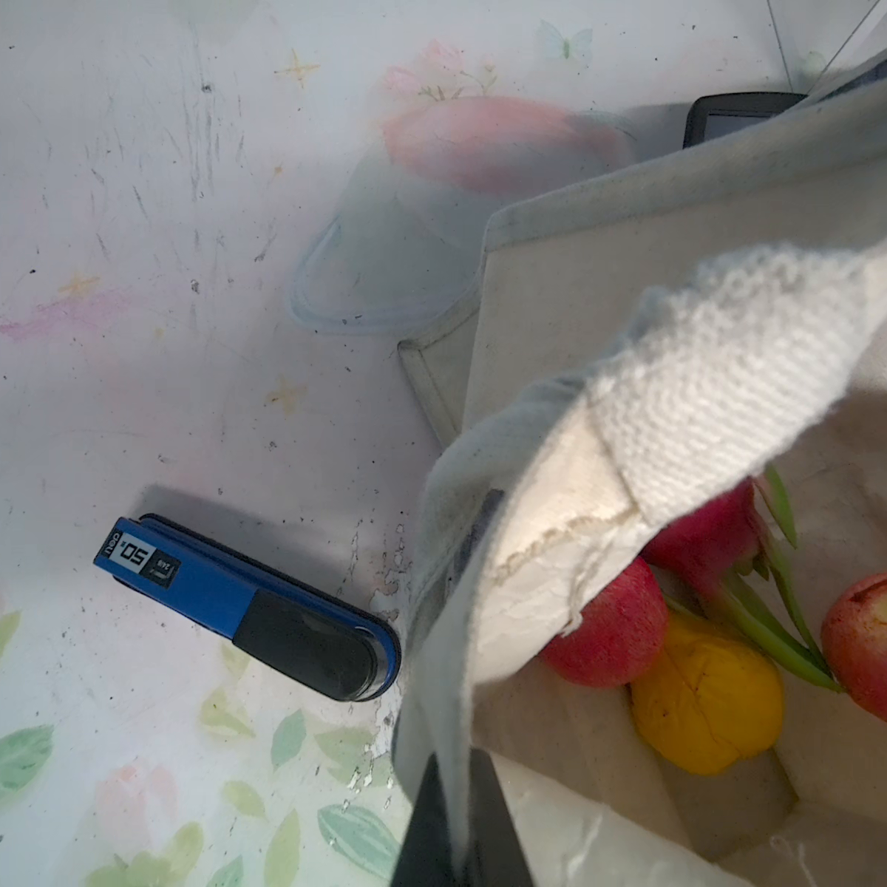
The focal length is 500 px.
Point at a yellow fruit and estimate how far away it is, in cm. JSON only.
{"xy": [705, 709], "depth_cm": 19.6}
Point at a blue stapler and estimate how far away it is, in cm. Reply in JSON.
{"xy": [247, 607], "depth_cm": 21.8}
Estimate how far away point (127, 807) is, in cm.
24.2
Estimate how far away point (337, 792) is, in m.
0.249
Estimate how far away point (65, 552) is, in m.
0.263
